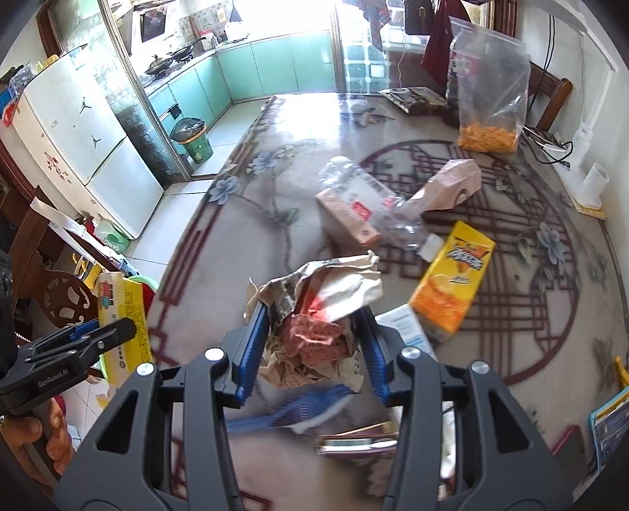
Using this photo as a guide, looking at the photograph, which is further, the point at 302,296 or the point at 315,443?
the point at 315,443

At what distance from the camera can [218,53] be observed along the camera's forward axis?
1.853 m

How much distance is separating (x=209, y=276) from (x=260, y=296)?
224 mm

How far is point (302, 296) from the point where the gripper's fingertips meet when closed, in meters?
0.029

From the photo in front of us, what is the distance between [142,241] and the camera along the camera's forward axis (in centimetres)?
143.4

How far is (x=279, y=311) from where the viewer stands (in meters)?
0.107

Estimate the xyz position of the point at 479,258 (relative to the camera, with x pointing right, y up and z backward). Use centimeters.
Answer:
(18.4, -1.4, -22.3)

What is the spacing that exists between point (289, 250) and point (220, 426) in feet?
0.872

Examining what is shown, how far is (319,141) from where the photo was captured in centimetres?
43.5

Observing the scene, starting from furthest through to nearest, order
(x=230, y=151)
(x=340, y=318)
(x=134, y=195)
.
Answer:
(x=230, y=151), (x=134, y=195), (x=340, y=318)

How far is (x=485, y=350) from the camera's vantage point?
0.202 metres

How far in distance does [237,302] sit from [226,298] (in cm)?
1.7

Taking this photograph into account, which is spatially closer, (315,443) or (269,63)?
(315,443)

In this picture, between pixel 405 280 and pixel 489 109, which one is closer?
pixel 405 280

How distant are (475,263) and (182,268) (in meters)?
0.383

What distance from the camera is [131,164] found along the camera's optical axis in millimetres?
1282

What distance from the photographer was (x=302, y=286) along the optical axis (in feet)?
0.348

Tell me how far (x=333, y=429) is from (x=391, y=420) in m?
0.058

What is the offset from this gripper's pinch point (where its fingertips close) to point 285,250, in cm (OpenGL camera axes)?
(-3.7, 3.2, -18.2)

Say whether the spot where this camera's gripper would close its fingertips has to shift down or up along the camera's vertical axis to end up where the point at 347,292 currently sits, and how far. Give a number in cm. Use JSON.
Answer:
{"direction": "up", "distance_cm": 1.8}

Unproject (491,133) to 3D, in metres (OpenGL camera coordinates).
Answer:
(0.352, 0.223, -0.342)

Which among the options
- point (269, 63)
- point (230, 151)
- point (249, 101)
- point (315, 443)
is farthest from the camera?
point (249, 101)

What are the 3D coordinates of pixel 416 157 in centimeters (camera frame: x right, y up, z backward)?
(18.1, 15.7, -37.8)

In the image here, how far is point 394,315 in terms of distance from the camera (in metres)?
0.207

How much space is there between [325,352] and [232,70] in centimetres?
294.4

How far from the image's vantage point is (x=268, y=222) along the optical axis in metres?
0.340

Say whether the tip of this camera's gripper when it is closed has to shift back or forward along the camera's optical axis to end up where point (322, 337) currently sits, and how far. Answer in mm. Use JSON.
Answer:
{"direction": "back", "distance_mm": 39}
